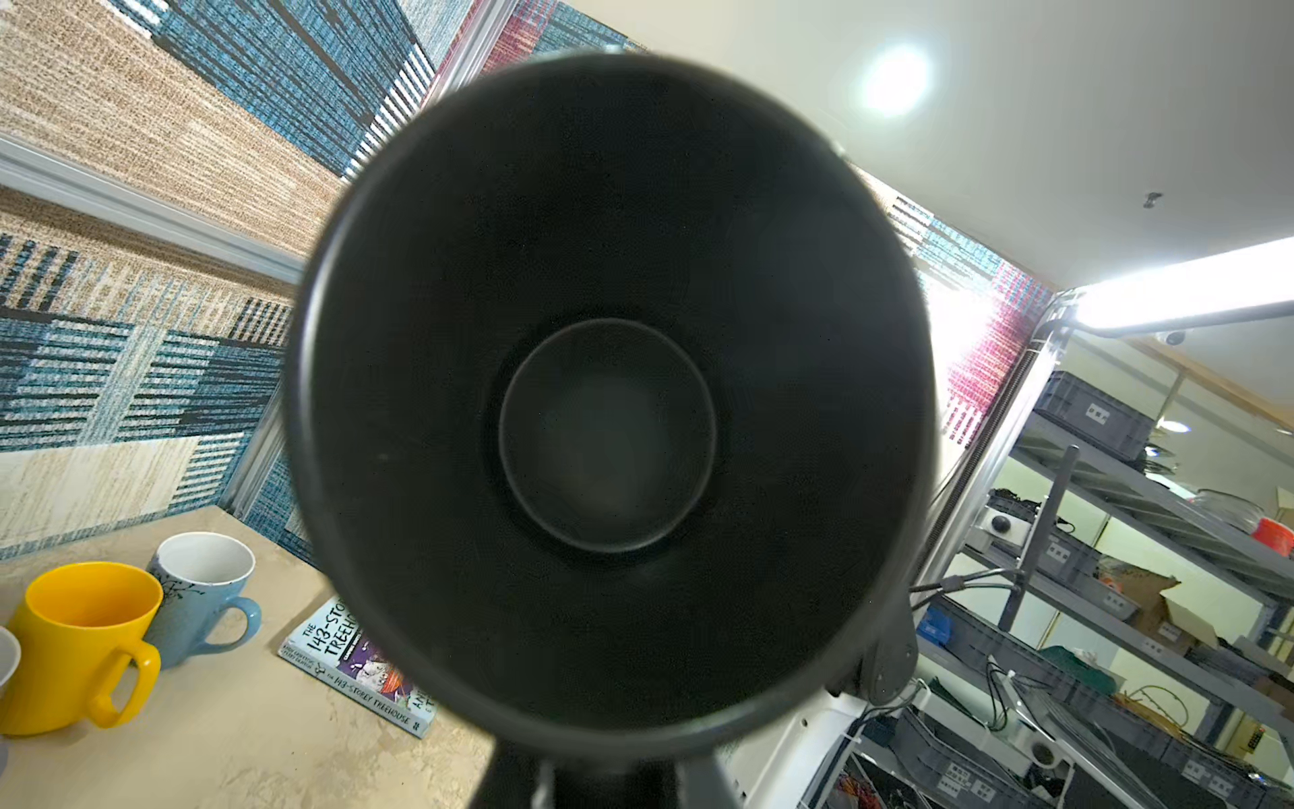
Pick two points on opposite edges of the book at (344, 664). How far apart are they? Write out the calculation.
True size: about 17.2 cm
Opposite edges: (304, 621), (400, 726)
Size in the image = sqrt((400 - 304)^2 + (726 - 621)^2) = 142 px
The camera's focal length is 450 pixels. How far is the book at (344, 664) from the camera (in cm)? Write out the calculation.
Distance = focal length * true size / size in the image = 450 * 17.2 / 142 = 54.5 cm
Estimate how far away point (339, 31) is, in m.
0.54
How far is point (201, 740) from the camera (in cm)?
42.1
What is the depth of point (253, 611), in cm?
46.2
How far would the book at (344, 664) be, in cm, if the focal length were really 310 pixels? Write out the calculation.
Distance = focal length * true size / size in the image = 310 * 17.2 / 142 = 37.5 cm
